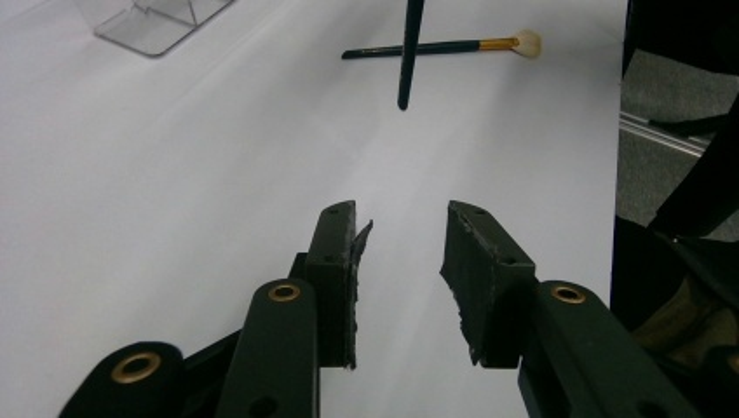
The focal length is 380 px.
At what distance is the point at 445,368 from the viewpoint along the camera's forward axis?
0.557 feet

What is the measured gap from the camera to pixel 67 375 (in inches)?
6.06

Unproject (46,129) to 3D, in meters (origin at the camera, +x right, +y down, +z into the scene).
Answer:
(-0.188, -0.046, 0.218)

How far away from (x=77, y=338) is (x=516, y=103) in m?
0.287

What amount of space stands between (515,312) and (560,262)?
0.154 m

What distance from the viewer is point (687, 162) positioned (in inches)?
46.84

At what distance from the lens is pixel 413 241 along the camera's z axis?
0.202m

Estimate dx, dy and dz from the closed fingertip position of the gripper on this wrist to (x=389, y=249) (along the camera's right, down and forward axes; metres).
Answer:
(0.001, 0.014, 0.085)

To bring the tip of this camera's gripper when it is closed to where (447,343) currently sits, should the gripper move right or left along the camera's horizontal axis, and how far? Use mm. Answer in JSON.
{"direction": "right", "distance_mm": 26}

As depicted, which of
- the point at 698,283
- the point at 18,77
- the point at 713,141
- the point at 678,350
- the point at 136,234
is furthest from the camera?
the point at 713,141

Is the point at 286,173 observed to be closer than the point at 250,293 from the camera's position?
No

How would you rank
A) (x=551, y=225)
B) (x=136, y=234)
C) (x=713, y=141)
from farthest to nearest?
(x=713, y=141) → (x=551, y=225) → (x=136, y=234)

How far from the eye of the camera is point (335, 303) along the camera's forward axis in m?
0.072

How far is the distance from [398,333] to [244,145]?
5.48 inches

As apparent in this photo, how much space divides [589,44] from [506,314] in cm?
33.5

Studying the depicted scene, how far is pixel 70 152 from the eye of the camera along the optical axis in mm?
212

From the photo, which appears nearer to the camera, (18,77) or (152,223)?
(152,223)

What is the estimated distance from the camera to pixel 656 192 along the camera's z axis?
1.111m

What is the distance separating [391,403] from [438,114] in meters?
0.179

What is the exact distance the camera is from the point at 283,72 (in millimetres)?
263

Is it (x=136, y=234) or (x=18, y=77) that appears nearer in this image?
(x=136, y=234)

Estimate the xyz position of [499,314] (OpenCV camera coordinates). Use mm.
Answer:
(24, 20, 71)

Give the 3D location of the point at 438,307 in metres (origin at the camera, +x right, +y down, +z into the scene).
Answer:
(0.033, 0.048, 0.184)

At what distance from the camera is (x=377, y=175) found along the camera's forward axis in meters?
0.223

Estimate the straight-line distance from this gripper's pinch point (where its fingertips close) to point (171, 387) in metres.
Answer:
0.074

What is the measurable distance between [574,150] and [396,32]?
0.529 feet

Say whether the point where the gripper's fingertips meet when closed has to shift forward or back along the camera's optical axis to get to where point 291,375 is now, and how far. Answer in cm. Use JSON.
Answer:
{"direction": "back", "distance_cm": 6.2}
